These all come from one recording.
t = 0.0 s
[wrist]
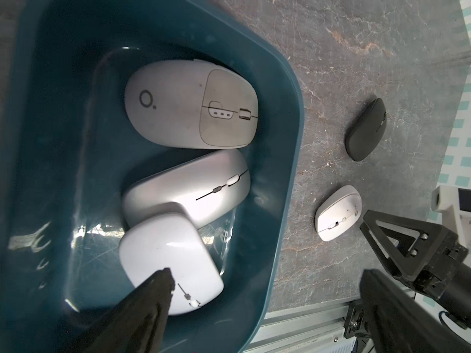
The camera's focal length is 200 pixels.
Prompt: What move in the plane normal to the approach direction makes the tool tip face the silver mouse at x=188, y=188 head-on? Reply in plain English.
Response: Adjust 2.4 inches to the left and 0.1 inches up.

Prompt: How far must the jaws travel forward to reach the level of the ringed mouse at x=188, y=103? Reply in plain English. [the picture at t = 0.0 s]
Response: The ringed mouse at x=188, y=103: 3.3 inches.

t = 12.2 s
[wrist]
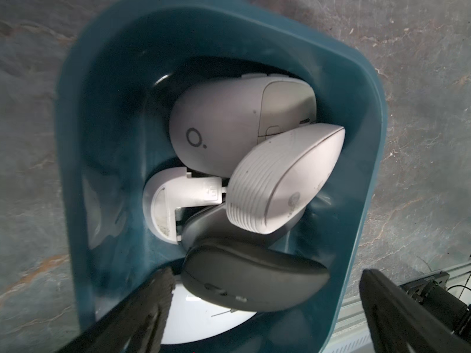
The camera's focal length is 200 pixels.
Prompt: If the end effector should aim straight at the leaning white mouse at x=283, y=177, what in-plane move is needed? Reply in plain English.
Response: You'd go 0.4 inches to the right and 1.5 inches up.

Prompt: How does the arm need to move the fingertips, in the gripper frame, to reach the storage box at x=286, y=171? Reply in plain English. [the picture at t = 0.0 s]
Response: Looks like 0.8 inches to the right, 0.3 inches up and 3.8 inches forward.

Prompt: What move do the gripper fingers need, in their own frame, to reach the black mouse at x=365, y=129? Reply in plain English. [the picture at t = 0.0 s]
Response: Head 6.3 inches to the right, 0.1 inches up and 9.4 inches forward.

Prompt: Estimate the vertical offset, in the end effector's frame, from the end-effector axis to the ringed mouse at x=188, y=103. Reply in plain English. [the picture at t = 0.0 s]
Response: 2.5 inches up in the tool frame.

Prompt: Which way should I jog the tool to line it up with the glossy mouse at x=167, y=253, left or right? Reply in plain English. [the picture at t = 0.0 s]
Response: Left!

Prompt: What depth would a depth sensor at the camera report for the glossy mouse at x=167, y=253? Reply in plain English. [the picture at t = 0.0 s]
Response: About 6.2 inches.

